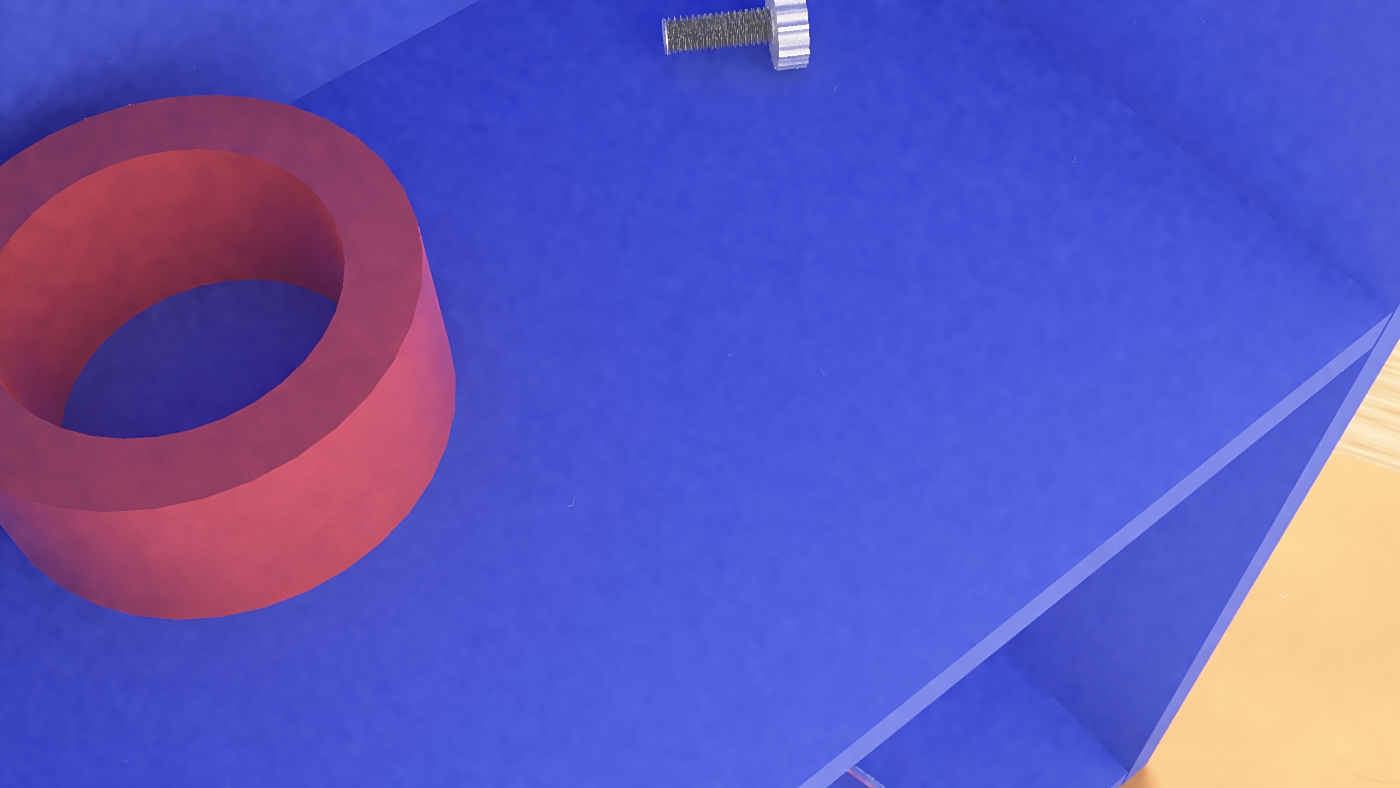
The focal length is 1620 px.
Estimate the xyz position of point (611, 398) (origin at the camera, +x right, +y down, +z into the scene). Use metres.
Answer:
(-0.021, 0.001, 0.380)

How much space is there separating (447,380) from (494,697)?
7.5 cm

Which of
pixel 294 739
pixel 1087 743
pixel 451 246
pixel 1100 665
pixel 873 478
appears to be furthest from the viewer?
pixel 1087 743

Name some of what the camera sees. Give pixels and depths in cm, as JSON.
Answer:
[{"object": "bolt", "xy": [747, 29], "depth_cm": 42.6}]

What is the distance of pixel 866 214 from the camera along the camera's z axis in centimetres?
40.9

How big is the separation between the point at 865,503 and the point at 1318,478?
17.87 inches

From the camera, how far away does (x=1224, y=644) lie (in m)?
0.700

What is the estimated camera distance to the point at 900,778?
654 mm

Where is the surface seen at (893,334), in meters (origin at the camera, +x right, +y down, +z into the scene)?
(0.047, -0.014, 0.389)

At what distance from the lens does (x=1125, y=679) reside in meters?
0.610

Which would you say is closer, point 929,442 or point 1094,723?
point 929,442

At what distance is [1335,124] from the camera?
0.371 m

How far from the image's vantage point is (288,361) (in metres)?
0.388

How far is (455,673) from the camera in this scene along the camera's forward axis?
34.3cm

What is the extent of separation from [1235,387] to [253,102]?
236mm

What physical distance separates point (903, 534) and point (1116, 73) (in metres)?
0.147

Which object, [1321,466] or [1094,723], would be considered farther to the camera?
[1094,723]

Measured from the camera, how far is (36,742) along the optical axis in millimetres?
336
